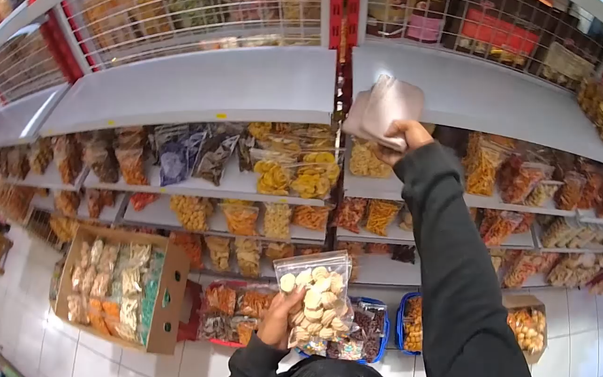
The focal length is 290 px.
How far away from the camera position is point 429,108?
0.752 metres

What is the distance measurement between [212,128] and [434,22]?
2.371 ft

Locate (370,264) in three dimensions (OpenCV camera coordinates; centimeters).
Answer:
(35.2, 38.0, 139.5)

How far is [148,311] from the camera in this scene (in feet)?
2.747

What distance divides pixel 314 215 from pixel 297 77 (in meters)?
0.528

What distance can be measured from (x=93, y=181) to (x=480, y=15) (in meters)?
1.350

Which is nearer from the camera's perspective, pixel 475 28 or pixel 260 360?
pixel 260 360

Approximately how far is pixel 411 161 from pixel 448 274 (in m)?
0.178

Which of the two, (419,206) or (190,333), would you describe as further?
(190,333)

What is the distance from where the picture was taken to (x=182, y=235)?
132.8cm

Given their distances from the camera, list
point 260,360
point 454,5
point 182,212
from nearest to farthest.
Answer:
point 260,360
point 454,5
point 182,212

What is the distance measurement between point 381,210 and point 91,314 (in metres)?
1.216

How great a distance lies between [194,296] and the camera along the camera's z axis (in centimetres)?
131.5

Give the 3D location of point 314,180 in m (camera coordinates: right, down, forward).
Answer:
(0.033, -0.020, 0.714)

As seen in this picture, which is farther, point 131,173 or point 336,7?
point 131,173

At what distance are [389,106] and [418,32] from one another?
37.5 centimetres

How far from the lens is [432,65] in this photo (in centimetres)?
70.7

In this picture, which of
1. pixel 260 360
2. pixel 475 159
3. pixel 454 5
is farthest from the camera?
pixel 475 159

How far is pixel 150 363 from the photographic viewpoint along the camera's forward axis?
4.093 feet

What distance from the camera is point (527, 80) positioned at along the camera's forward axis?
0.661m

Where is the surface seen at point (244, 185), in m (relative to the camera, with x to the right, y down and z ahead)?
(-0.162, -0.010, 0.809)

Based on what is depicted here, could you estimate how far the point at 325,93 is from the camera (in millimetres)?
566

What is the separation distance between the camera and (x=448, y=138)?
2.727 feet
